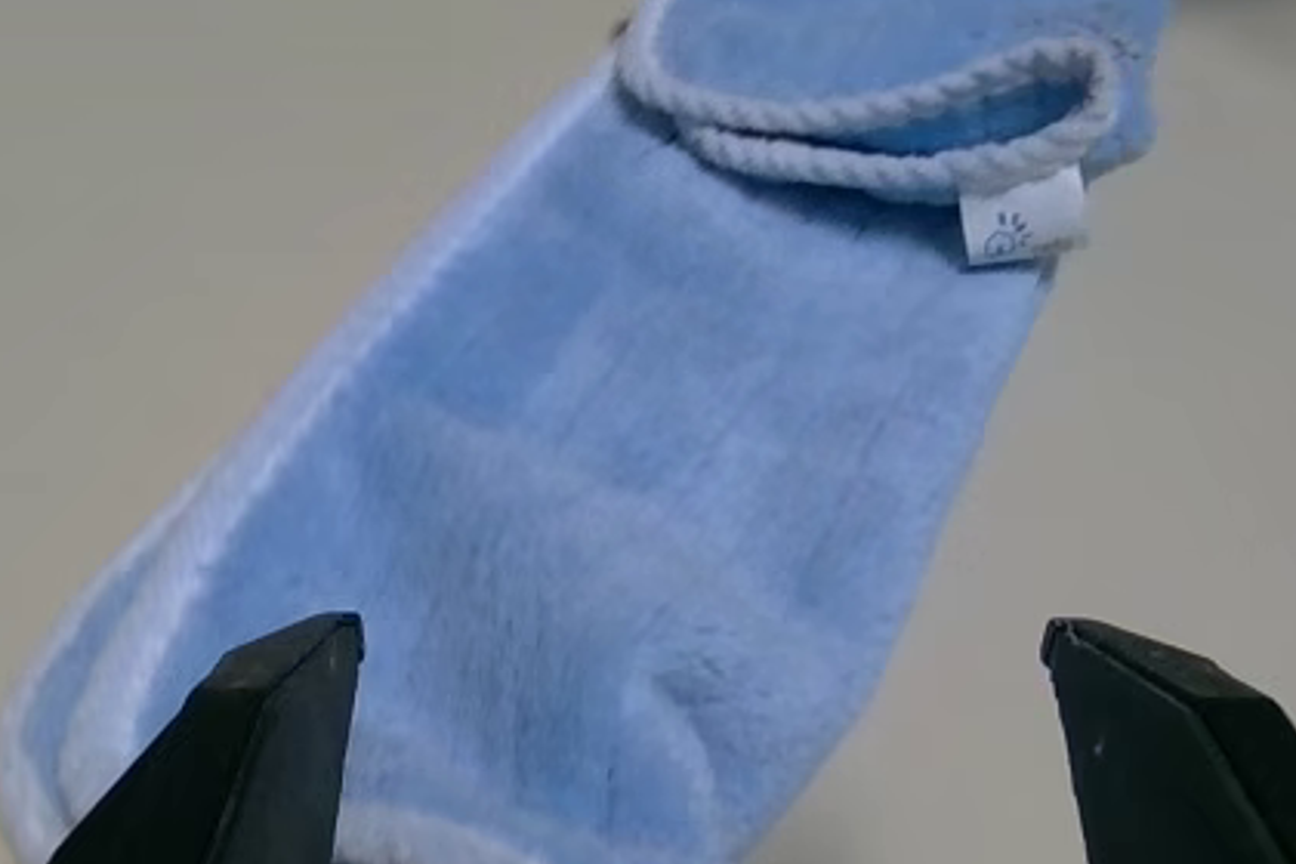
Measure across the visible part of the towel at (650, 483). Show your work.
Actual size: about 10.7 cm
Endpoints: (347, 321), (902, 618)
Size in pixels = sqrt((902 - 347)^2 + (618 - 321)^2) = 629 px
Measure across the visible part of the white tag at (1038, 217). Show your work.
Actual size: about 2.1 cm
Endpoints: (964, 237), (1083, 205)
Size in pixels = sqrt((1083 - 964)^2 + (237 - 205)^2) = 123 px
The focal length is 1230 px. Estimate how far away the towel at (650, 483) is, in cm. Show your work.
Distance from the camera = focal length * actual size / size in pixels = 1230 * 10.7 / 629 = 20.9 cm
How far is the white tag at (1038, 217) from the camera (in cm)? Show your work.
Distance from the camera = focal length * actual size / size in pixels = 1230 * 2.1 / 123 = 21.0 cm
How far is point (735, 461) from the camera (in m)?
0.204
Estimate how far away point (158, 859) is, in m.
0.080
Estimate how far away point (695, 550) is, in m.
0.189
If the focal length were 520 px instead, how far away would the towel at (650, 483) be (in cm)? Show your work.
Distance from the camera = focal length * actual size / size in pixels = 520 * 10.7 / 629 = 8.8 cm
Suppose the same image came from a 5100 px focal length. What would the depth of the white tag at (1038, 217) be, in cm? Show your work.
Distance from the camera = focal length * actual size / size in pixels = 5100 * 2.1 / 123 = 87.1 cm
